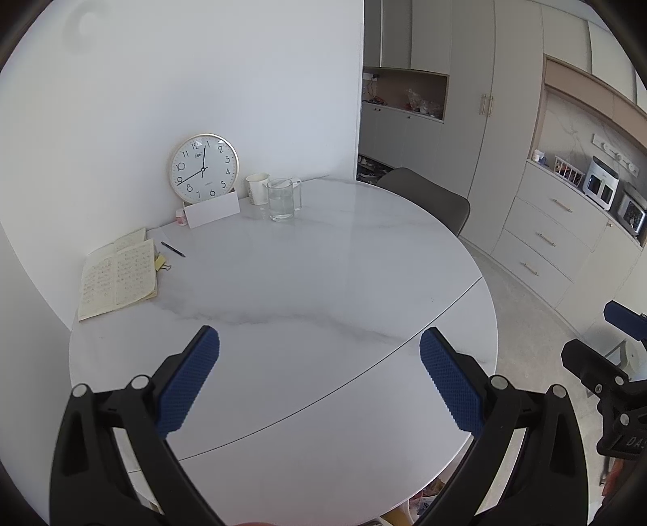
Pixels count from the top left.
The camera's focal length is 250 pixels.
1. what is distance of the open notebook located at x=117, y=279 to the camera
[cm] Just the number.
55.4
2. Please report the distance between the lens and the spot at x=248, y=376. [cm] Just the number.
41.7
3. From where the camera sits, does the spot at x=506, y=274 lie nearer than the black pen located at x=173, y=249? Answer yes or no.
No
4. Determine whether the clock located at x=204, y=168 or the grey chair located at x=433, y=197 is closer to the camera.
clock
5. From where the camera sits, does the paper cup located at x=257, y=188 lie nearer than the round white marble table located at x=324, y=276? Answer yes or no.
No
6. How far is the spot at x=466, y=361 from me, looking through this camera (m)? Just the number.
0.079
